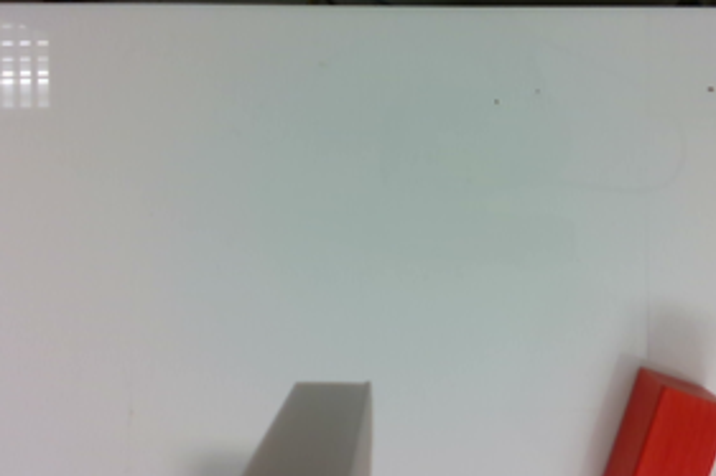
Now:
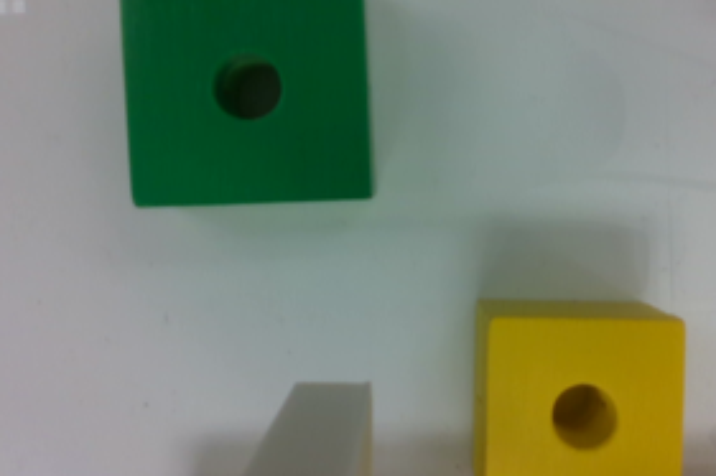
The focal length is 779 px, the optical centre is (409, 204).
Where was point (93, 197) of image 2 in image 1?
out of view
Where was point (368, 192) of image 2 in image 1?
out of view
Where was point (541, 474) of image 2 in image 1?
out of view
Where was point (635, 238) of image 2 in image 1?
out of view
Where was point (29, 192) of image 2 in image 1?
out of view
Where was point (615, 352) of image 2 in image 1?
out of view
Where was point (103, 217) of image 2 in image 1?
out of view
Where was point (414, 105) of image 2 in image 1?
out of view
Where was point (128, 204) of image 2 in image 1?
out of view
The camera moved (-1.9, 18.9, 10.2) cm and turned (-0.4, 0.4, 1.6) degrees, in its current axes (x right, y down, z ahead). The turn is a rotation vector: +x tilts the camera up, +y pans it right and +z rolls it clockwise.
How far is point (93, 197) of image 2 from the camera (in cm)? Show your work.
In image 1: out of view, so can't triangulate
Depth by eye ≈ 22.4 cm
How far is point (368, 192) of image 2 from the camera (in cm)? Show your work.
In image 1: out of view, so can't triangulate
Depth by eye ≈ 19.7 cm
